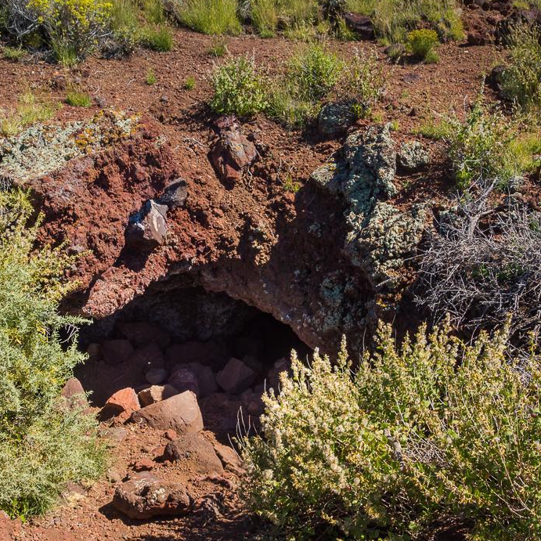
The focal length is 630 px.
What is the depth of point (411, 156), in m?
5.648
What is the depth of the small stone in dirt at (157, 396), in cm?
610.2
